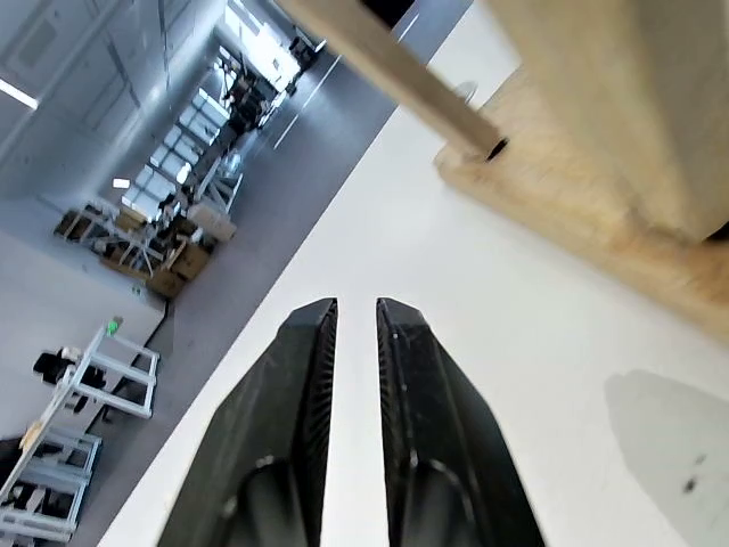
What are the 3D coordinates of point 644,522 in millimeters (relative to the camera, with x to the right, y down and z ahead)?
(92, 76, 112)

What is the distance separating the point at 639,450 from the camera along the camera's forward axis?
122 millimetres

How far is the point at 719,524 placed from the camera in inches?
3.93

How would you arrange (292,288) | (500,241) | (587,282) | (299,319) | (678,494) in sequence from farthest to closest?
(292,288) > (500,241) > (587,282) > (678,494) > (299,319)

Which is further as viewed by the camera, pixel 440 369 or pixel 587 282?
pixel 587 282

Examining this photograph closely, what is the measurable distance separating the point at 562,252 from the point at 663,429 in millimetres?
92

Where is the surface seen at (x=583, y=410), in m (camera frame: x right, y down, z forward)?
(0.089, 0.048, 0.140)

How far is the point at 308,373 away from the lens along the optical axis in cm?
6.4

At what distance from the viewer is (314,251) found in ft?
1.416

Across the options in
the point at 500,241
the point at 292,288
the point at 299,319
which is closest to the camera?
the point at 299,319

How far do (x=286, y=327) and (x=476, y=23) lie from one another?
522 millimetres

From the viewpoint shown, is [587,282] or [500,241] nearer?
[587,282]

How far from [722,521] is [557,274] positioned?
0.363ft

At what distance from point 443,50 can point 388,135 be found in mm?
142

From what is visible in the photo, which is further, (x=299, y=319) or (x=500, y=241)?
(x=500, y=241)

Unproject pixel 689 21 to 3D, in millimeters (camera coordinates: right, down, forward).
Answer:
(66, -55, 68)

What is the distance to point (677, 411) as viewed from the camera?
0.120 metres

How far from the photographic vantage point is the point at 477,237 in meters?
0.237

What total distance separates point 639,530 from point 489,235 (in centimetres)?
16.5

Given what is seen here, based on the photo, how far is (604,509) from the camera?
0.396 feet

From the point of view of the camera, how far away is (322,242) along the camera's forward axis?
429 millimetres

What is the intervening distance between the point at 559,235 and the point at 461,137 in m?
0.098

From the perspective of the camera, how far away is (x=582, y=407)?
141mm
